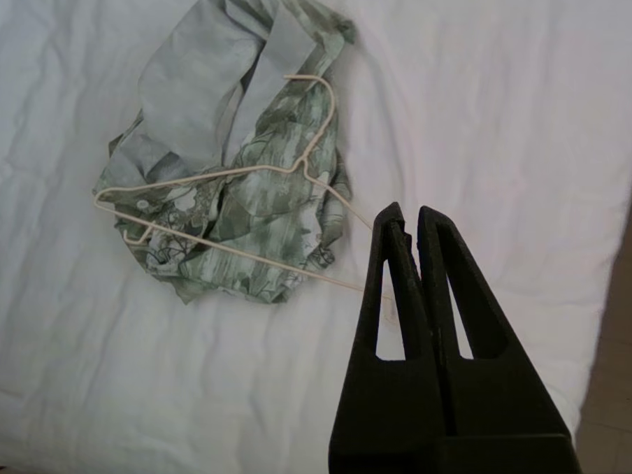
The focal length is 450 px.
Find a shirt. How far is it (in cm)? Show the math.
Location: (232, 215)
Edge pixels: (114, 139), (337, 148)
Size in pixels = √((337 - 114)² + (148 - 139)²) = 223 px
Actual size ≈ 26.3 cm
Depth = focal length × actual size / size in pixels = 450 × 26.3 / 223 = 53.1 cm
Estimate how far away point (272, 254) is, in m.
0.500
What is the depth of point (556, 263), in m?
0.517
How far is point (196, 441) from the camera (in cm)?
52.8
